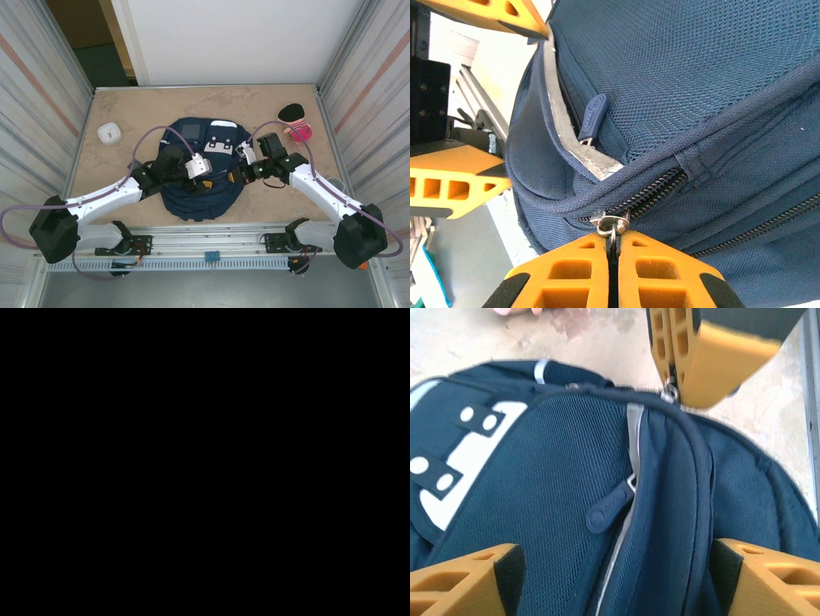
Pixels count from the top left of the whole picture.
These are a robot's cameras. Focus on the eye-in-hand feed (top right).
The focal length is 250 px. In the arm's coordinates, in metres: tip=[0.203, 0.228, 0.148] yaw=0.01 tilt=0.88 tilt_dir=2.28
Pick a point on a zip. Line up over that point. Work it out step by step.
Zip: pixel (657, 186)
Where the gripper would land: (638, 237)
Gap right in the picture ~ 0.017 m
Gap up in the picture ~ 0.021 m
Picture right, in the arm's axes = (cos(yaw), sin(yaw)) = (cos(0.01), sin(0.01)) = (1.000, 0.010)
Picture up, in the arm's axes = (-sin(yaw), cos(yaw)) = (-0.010, 1.000)
Move = gap right * picture right + gap up * picture up = 0.017 * (1.000, 0.010) + 0.021 * (-0.010, 1.000) = (0.017, 0.021) m
New position = tip + move = (0.203, 0.228) + (0.017, 0.021) = (0.220, 0.249) m
Distance to move = sqrt(0.017**2 + 0.021**2) = 0.027 m
Lined up before the move (within 0.02 m)? 0.027 >= 0.02, so no
